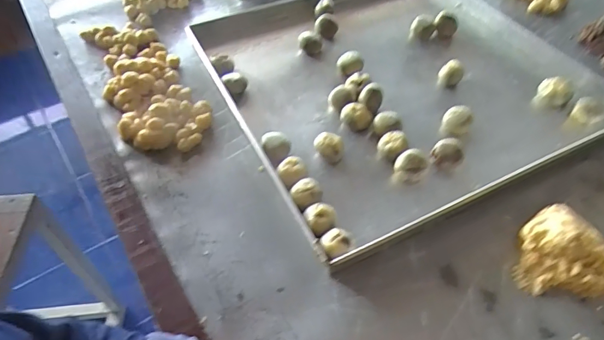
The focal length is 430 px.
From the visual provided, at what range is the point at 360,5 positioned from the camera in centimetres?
83.1

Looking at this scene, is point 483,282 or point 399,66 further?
point 399,66

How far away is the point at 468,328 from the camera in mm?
424

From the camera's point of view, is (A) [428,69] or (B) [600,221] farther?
(A) [428,69]

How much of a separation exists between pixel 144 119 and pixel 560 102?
599mm

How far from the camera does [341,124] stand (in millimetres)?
621

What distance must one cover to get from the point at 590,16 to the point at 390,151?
56.0 centimetres

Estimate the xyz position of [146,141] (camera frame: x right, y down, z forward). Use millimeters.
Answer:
(-207, -38, 577)

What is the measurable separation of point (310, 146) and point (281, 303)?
22.5 centimetres

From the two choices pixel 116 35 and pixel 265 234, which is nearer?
pixel 265 234

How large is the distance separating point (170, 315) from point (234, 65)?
412 millimetres

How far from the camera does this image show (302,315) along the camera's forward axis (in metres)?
0.44

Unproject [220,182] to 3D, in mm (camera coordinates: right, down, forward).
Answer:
(-102, 15, 545)

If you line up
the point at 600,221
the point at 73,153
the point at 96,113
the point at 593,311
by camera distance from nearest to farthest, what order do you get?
the point at 593,311, the point at 600,221, the point at 96,113, the point at 73,153

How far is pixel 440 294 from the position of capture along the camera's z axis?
445 mm

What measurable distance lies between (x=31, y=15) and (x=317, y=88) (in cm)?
56.4

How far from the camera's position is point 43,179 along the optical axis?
158.0cm

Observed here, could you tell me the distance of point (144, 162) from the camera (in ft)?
1.88

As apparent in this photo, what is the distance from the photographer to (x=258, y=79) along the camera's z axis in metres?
0.70

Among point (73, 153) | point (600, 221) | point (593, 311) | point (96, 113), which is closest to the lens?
point (593, 311)

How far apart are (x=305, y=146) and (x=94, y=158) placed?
27.3cm

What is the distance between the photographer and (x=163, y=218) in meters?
0.52

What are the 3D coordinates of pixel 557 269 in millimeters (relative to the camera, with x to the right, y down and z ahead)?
(269, 105, 452)
